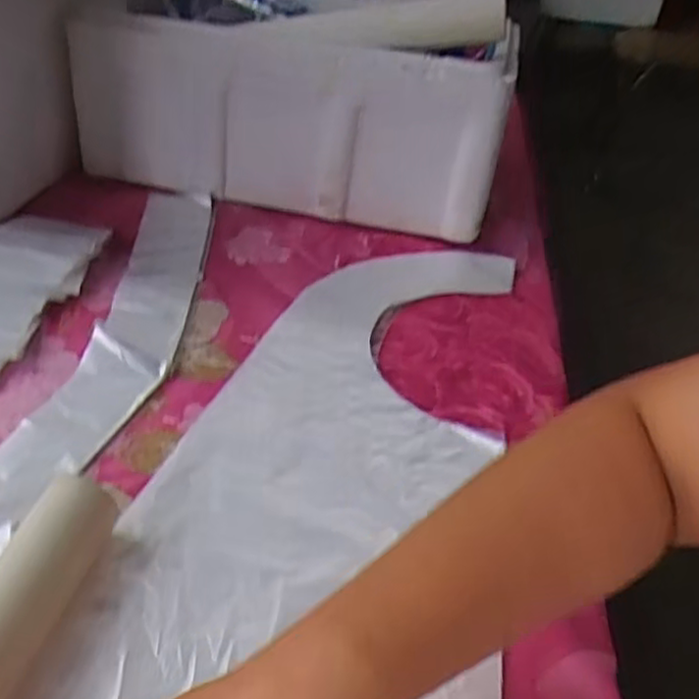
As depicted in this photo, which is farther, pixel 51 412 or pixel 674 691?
pixel 674 691

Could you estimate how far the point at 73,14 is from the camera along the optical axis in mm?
597

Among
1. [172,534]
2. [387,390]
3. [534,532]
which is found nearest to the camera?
[534,532]

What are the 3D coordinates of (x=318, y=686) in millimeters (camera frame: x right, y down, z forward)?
(-10, 104, 221)

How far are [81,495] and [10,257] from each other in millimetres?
258

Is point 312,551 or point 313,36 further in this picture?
point 313,36

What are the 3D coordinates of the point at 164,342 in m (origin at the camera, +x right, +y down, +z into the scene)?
(-0.129, -0.005, 0.503)

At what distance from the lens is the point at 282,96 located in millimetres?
623

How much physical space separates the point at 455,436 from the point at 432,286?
0.619ft

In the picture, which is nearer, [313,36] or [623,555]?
[623,555]

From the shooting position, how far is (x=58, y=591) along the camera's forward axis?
1.085ft

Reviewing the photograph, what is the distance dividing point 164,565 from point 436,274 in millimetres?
362

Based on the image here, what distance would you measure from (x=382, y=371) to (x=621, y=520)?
241 mm

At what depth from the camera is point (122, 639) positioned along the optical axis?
0.33 metres

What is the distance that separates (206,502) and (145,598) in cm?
6.5

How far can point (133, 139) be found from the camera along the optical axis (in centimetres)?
67.8

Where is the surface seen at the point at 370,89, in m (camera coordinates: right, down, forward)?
(0.017, -0.219, 0.625)

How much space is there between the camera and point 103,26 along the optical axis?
1.993 feet

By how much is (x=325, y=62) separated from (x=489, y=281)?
0.753 feet

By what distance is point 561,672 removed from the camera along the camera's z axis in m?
0.35

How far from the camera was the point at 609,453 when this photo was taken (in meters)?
0.30

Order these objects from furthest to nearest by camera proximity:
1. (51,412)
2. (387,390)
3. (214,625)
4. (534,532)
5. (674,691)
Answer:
1. (674,691)
2. (387,390)
3. (51,412)
4. (214,625)
5. (534,532)

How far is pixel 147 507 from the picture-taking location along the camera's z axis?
39.2 centimetres
